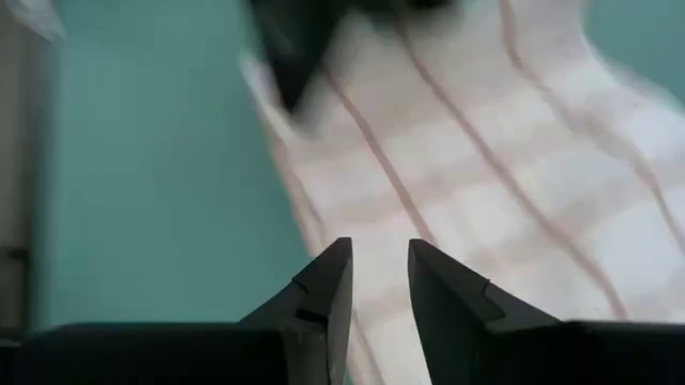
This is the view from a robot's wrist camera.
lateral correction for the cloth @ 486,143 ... right
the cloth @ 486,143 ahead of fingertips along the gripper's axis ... 6.4 in
